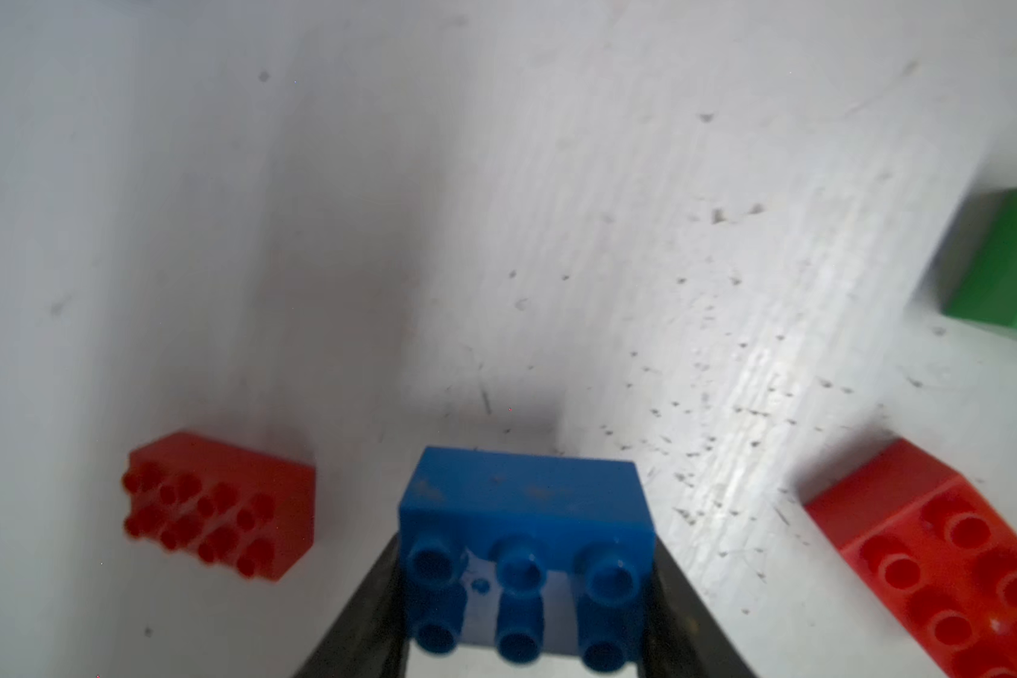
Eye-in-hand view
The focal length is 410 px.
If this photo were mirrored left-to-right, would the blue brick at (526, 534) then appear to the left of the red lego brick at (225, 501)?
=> yes
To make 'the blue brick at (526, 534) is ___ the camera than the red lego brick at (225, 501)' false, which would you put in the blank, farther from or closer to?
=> farther from
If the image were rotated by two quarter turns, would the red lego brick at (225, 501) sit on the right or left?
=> right
